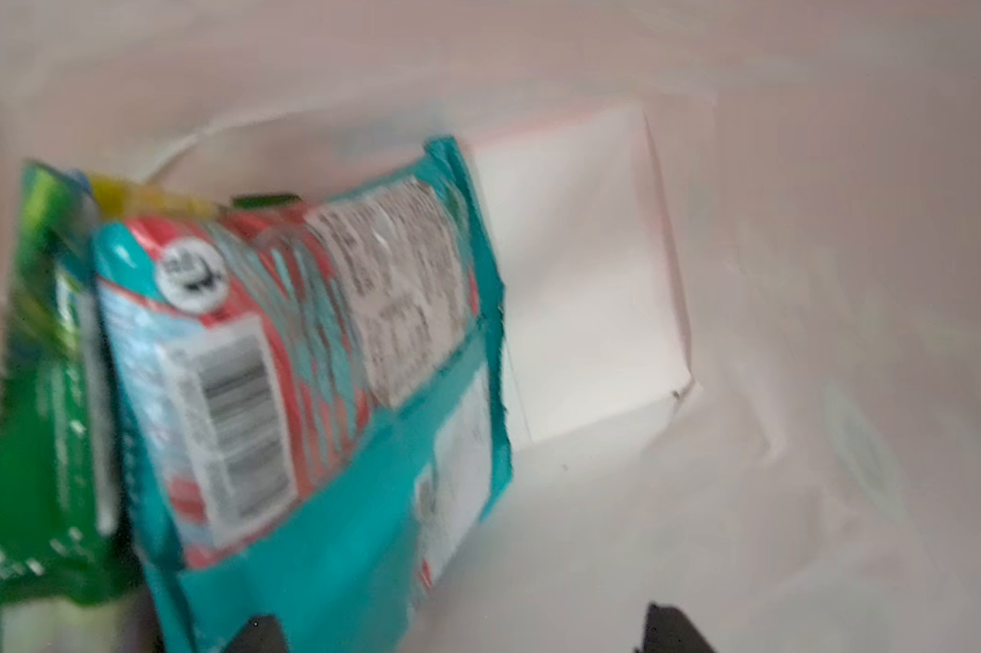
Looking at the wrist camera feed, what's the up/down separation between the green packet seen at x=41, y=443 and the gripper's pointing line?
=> The vertical component of the green packet seen at x=41, y=443's offset from the gripper axis, in the wrist image, is 0.024 metres up.
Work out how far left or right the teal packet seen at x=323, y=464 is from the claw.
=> The left/right gap between the gripper fingers and the teal packet seen at x=323, y=464 measures 0.032 metres to the left.
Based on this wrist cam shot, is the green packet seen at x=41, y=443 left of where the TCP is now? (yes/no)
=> yes
